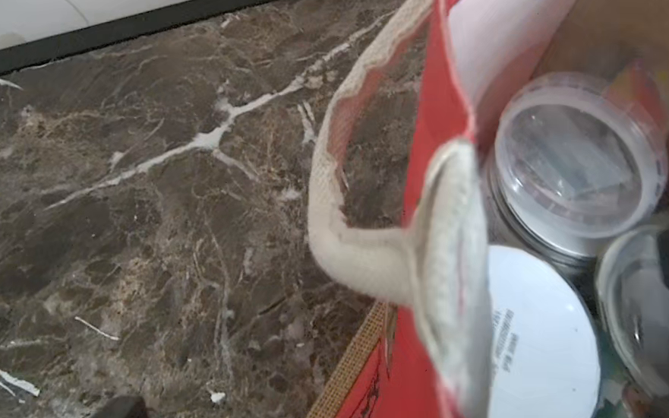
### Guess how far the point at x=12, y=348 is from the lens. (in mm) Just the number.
312

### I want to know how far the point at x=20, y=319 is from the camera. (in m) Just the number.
0.317

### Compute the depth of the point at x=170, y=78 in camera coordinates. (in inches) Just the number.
14.6

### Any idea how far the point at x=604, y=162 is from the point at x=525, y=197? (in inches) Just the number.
1.8

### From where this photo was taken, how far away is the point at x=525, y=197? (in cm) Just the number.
23.0

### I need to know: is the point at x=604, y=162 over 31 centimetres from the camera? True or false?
false

